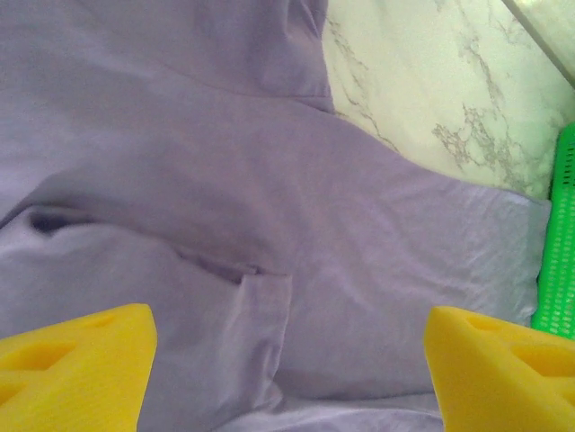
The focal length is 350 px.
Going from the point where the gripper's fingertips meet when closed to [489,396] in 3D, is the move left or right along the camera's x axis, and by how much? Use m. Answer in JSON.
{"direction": "right", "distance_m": 0.038}

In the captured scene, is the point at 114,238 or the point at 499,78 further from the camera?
the point at 499,78

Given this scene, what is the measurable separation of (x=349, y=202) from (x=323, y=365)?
0.124 m

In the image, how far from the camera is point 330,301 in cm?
26.0

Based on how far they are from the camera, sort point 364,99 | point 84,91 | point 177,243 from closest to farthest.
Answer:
point 84,91, point 177,243, point 364,99

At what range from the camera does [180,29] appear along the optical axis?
0.610 ft

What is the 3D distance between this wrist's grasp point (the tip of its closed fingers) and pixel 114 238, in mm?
120

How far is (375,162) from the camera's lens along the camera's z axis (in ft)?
0.906

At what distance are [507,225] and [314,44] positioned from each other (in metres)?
0.321

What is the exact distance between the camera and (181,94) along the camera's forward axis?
0.620 feet

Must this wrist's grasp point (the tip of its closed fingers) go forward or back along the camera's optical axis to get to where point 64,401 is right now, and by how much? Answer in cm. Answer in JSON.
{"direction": "back", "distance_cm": 3.5}

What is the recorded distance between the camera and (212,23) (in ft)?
0.641

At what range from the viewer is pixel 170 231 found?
7.51 inches

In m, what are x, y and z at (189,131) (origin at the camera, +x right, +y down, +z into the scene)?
(-0.053, -0.045, 0.193)

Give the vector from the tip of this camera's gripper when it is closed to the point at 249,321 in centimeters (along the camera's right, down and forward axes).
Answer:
(-2.4, 3.8, 12.7)

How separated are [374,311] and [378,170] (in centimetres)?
11.5

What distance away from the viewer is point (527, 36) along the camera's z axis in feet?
1.319

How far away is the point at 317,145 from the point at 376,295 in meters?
0.134

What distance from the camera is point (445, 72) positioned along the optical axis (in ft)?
1.046

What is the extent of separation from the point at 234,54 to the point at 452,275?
290 millimetres

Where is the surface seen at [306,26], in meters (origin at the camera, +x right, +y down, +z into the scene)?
(0.014, -0.124, 0.231)

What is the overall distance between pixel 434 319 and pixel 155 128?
0.158m

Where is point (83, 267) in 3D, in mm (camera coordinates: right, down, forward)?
(-98, 26, 169)

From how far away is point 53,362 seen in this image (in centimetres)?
7.3

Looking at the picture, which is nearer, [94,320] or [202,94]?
[94,320]

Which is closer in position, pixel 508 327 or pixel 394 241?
pixel 508 327

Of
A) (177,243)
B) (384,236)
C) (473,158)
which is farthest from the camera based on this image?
(473,158)
